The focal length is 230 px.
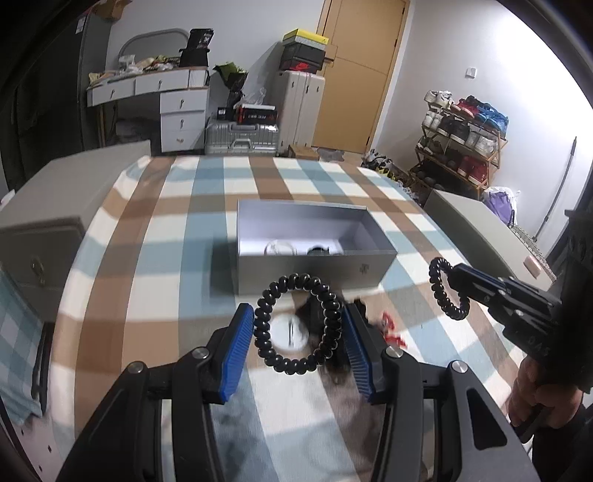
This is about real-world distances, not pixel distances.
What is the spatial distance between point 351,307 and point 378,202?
0.435 metres

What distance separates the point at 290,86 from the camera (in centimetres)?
127.9

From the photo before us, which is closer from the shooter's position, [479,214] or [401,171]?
[479,214]

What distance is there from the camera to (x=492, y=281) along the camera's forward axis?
0.129 meters

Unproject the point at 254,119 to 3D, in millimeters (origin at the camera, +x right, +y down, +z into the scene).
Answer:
(-269, -842, 1244)

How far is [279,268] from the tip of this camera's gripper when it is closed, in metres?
0.098

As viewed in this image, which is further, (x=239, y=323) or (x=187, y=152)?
(x=187, y=152)

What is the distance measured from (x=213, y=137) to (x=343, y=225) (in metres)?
1.274

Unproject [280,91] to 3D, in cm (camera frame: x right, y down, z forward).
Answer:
(-12.4, -122.2, 140.1)

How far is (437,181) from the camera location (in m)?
1.424

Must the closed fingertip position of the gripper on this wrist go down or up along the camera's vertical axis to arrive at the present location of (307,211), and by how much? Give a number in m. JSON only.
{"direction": "up", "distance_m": 0.091}

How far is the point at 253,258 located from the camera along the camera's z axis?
20.8 cm

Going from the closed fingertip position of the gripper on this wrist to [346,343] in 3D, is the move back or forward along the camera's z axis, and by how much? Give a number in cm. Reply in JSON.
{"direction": "back", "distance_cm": 2.8}

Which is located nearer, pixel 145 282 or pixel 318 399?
pixel 318 399

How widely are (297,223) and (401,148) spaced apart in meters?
2.229

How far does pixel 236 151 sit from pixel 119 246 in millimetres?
1263

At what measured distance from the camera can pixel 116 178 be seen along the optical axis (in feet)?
1.039

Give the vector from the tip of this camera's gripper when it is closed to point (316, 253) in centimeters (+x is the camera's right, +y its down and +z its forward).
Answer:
(1.9, -3.4, 9.4)

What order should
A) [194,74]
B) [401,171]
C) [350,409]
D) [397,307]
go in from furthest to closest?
1. [401,171]
2. [194,74]
3. [397,307]
4. [350,409]

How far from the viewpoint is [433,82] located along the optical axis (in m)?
1.367

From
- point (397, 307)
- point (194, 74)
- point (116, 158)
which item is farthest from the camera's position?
point (194, 74)

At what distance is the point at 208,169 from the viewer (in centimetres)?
46.4

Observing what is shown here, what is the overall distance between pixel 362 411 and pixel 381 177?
62.2cm

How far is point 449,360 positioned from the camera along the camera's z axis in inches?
8.60

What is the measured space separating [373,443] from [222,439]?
132 millimetres

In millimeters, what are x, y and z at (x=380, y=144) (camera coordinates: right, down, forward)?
(947, -1250, 2278)

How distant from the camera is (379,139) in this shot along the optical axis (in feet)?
7.453
